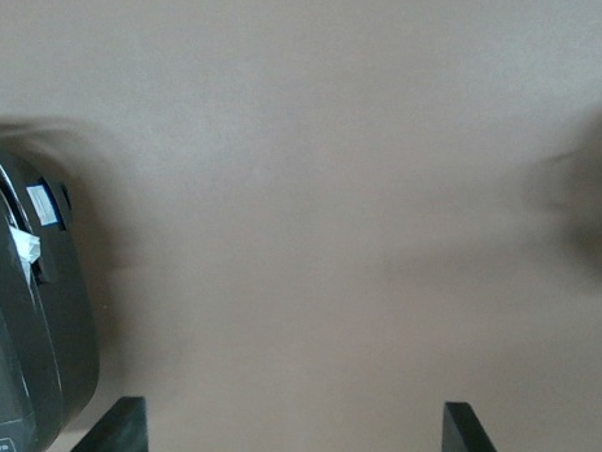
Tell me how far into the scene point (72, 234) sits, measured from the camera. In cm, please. 59.8
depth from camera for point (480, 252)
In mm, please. 636
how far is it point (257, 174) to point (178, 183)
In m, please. 0.100
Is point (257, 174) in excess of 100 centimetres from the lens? no
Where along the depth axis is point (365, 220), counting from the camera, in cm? 63.5
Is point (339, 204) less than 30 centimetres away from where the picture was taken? no
